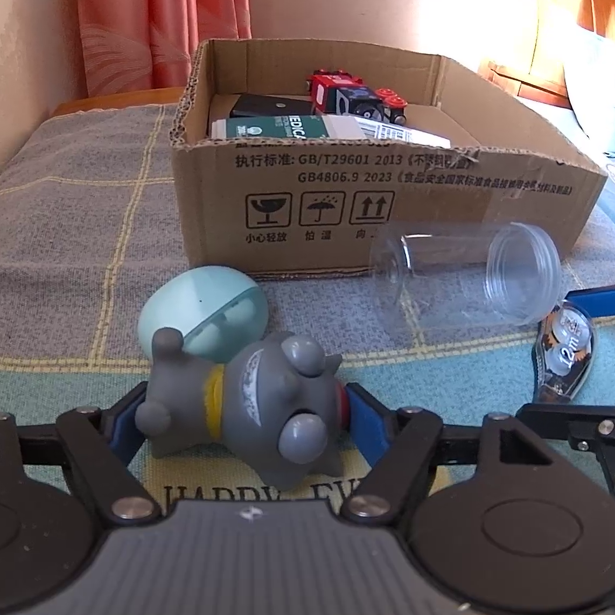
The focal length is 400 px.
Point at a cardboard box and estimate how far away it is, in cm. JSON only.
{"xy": [363, 213], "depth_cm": 17.9}
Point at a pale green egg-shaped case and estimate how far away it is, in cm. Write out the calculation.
Location: (201, 309)
Endpoints: (141, 309), (268, 317)
Size in pixels = √((268 - 141)² + (317 - 309)²) = 127 px
Actual size ≈ 5.6 cm
Depth = focal length · actual size / size in pixels = 400 · 5.6 / 127 = 17.6 cm
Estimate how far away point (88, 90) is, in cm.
48.8
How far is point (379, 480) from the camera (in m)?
0.067
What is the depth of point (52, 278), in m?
0.200
